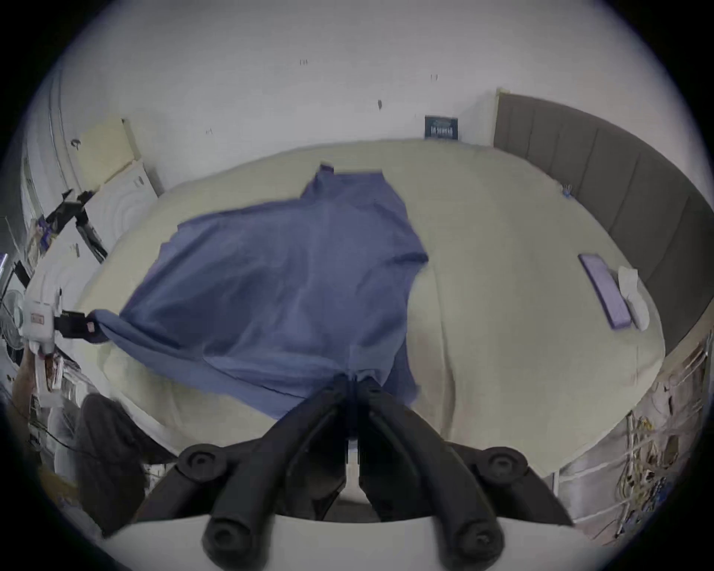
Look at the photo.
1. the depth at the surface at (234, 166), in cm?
Somewhere near 99.8 cm.
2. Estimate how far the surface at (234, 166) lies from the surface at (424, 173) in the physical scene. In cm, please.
I get 112.2 cm.
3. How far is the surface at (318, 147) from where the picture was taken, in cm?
I'd say 88.1 cm.
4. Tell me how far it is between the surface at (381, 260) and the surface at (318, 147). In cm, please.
My estimate is 91.2 cm.
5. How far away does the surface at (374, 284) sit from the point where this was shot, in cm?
Somewhere near 25.2 cm.
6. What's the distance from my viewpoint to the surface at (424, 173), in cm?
Depth: 49.3 cm.
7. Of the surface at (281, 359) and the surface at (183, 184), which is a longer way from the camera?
The surface at (183, 184), I'd say.
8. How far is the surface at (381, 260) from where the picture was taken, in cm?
That's 27.4 cm.
